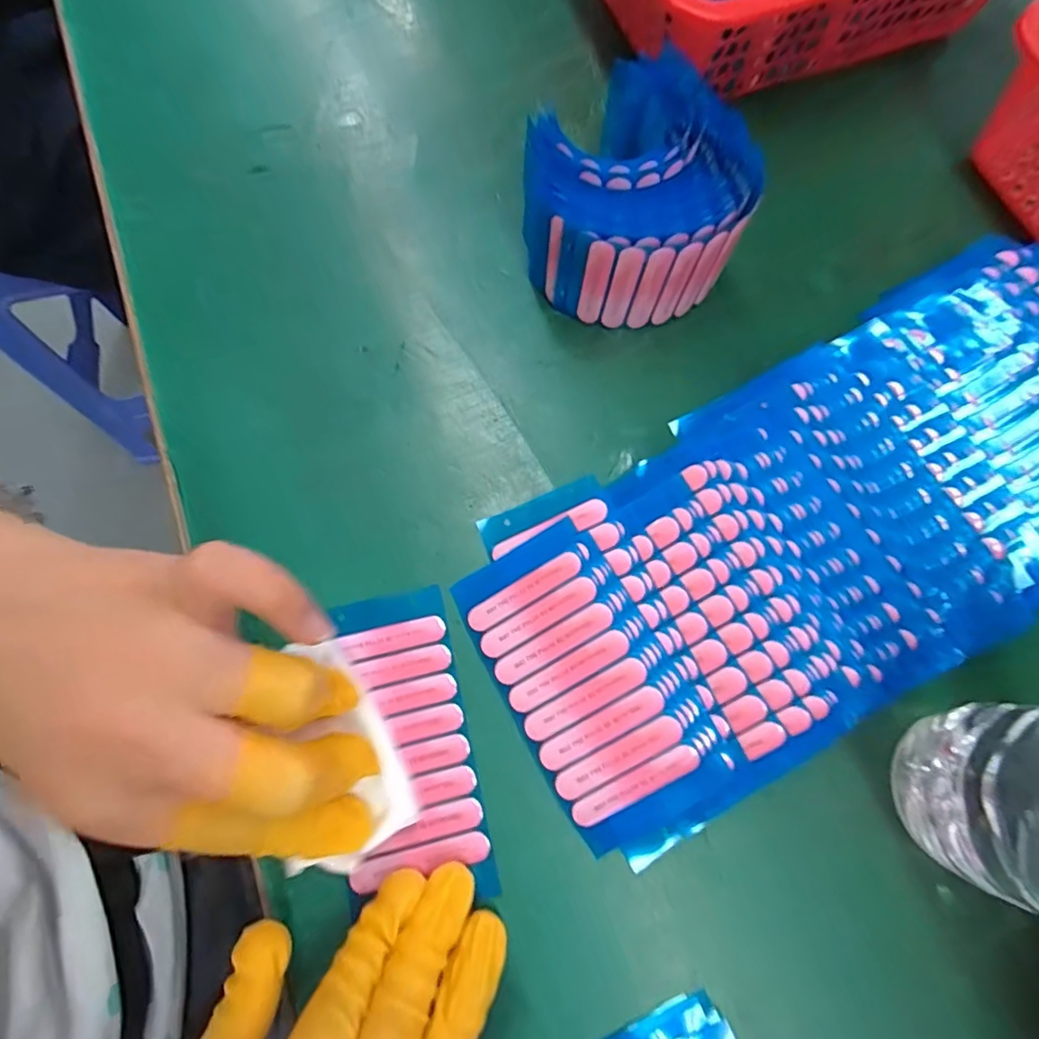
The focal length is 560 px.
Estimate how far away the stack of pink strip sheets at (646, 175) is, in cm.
25.0
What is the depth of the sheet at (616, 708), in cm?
21.7
